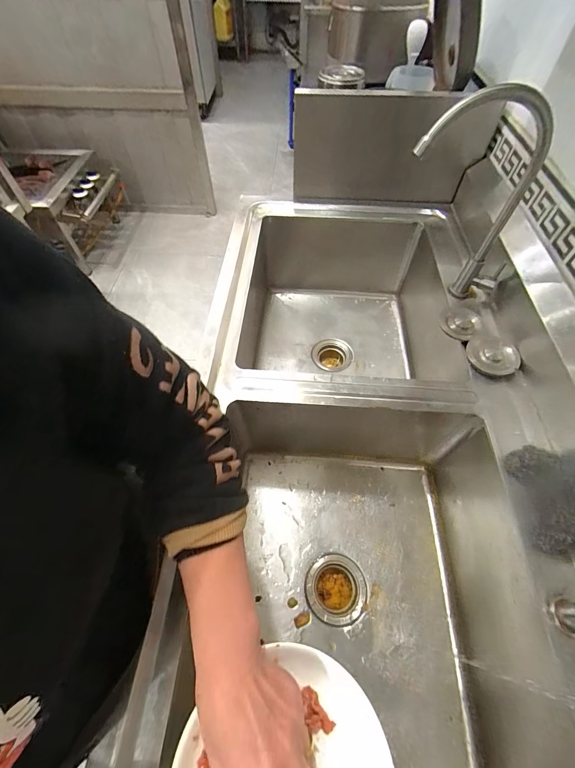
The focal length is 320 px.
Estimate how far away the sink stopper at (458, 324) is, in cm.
60.7
